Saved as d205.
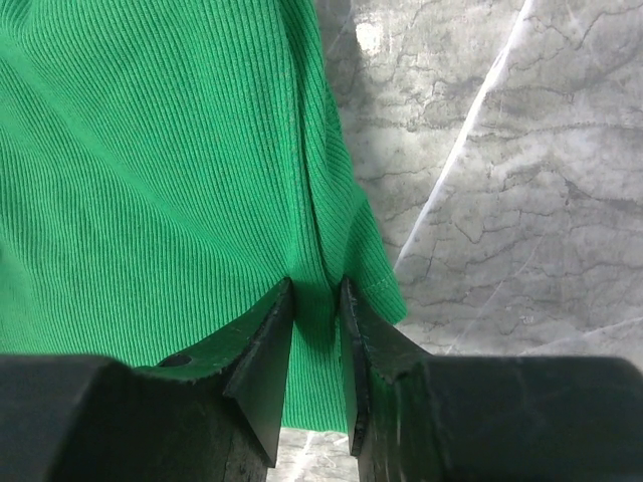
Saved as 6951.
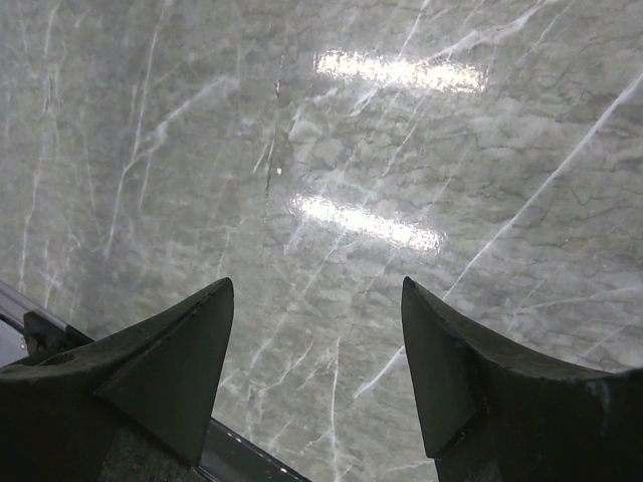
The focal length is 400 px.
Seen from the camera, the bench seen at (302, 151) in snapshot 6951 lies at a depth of 10.5 inches.
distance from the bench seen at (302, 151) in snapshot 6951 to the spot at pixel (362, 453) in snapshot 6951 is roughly 9.1 inches
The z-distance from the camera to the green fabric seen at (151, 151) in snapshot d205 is 5.2 inches.
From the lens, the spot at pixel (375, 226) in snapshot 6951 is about 9.9 inches away.
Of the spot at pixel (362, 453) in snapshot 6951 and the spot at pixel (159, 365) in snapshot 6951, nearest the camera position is the spot at pixel (159, 365) in snapshot 6951.
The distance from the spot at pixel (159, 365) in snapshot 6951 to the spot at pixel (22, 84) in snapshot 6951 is 18.5 inches.
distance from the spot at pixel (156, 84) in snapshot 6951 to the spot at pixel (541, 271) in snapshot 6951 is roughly 12.2 inches
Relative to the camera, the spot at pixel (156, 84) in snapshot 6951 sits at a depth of 12.5 inches.
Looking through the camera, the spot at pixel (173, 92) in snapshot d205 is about 4.9 inches away.
